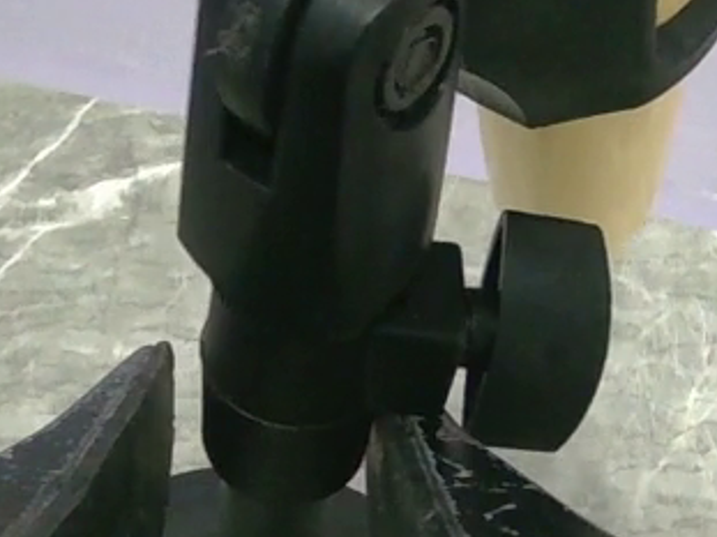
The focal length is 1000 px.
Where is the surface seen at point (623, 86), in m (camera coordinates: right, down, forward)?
(0.031, -0.021, 0.118)

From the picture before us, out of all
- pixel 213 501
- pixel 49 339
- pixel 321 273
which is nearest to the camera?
pixel 321 273

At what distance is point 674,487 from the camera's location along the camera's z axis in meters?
0.271

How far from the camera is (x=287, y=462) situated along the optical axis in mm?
130

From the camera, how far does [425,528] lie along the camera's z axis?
0.086m

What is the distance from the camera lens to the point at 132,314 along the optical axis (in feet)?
0.930

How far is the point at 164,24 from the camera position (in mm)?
323

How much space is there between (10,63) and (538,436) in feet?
0.921

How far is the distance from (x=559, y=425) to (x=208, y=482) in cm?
13.1

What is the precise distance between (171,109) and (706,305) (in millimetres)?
186

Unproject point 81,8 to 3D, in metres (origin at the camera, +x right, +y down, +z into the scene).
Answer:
(-0.092, -0.087, 0.325)

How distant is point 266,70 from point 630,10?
4.3cm

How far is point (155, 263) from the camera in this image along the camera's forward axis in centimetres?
29.6

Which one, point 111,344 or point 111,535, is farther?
point 111,344

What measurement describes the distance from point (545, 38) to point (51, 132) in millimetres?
249

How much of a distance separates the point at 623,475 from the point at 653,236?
93 millimetres

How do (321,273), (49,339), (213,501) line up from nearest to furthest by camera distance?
(321,273)
(213,501)
(49,339)

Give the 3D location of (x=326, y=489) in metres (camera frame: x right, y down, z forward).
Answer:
(-0.005, 0.031, 0.138)

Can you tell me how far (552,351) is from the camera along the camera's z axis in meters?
0.118

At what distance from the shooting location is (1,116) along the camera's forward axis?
329mm

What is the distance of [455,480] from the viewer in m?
0.096

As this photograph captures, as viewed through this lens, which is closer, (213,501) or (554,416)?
(554,416)
